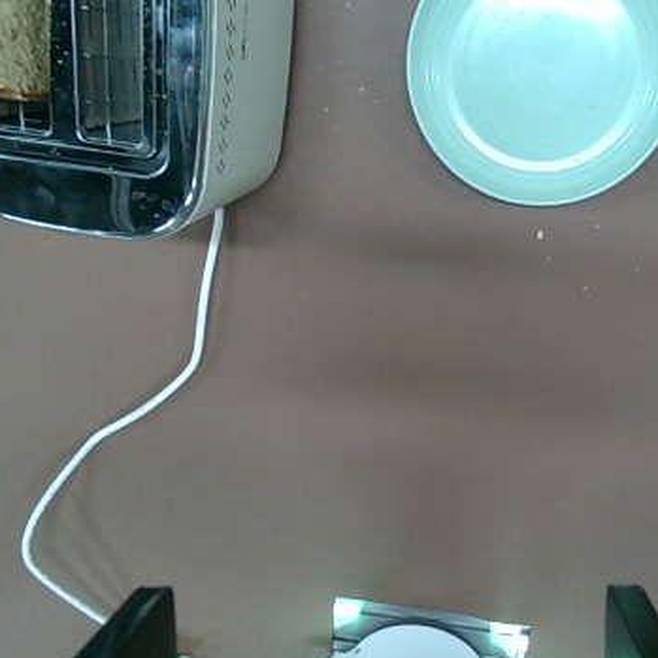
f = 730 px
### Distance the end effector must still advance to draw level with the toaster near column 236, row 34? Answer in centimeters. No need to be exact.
27

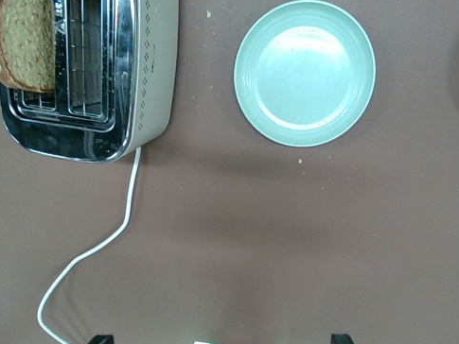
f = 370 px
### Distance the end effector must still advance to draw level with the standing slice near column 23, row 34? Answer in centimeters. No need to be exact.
21

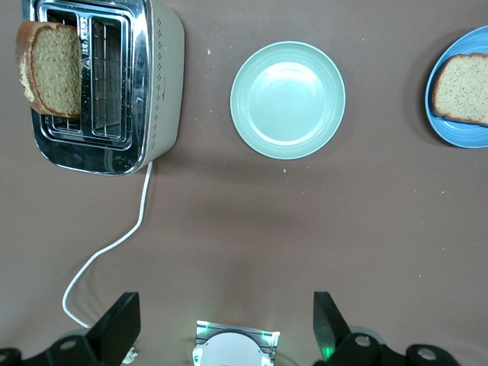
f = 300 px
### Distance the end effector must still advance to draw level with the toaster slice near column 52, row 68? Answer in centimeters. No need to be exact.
19

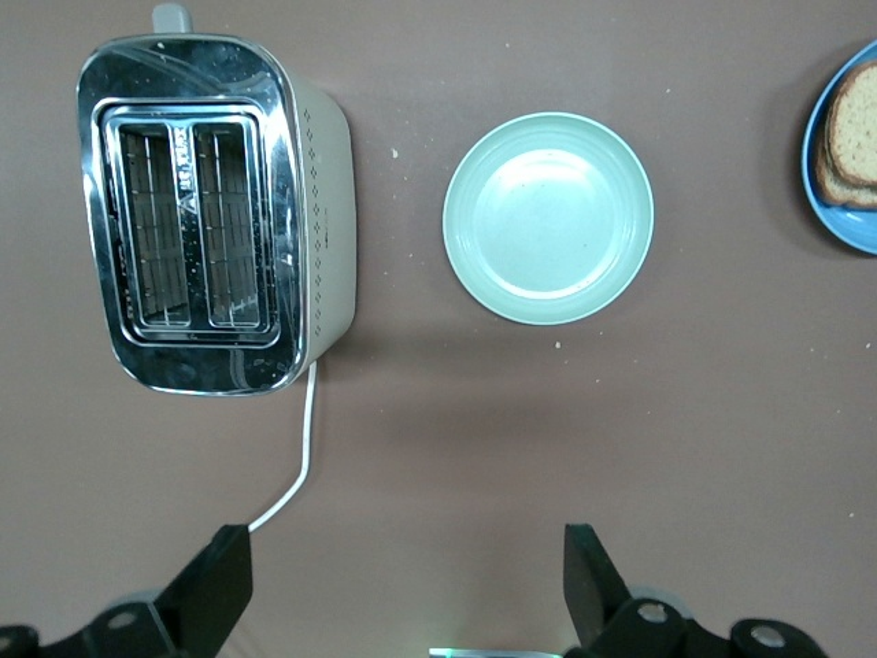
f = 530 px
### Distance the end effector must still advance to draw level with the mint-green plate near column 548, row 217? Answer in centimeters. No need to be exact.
37

